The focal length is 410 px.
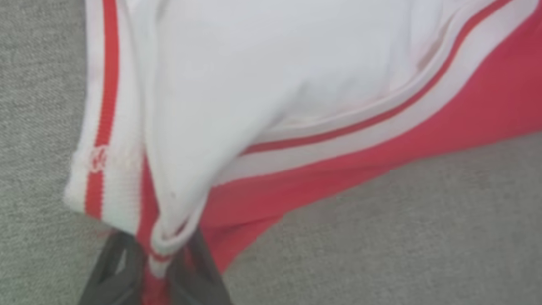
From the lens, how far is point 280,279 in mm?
137

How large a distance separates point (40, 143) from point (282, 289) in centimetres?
9.3

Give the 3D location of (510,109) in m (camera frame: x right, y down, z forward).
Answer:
(0.088, -0.015, 0.174)

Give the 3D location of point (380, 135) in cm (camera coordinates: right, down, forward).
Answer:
(3.5, -0.5, 14.6)

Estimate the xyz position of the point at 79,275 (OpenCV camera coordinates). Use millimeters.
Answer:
(-58, 38, 115)

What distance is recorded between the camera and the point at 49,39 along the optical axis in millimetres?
129

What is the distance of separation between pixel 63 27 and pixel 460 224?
15.9cm

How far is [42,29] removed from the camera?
12.9 centimetres

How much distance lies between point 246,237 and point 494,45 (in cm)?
11.4

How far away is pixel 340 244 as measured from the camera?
147mm

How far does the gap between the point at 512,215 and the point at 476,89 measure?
51mm

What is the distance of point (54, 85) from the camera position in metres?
0.125

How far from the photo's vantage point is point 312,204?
0.147 metres

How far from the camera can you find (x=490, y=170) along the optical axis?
0.174 meters

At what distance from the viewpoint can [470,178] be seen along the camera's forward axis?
170mm

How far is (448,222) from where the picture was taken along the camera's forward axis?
0.163m

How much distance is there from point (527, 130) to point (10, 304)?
199mm

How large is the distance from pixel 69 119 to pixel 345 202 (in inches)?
3.88
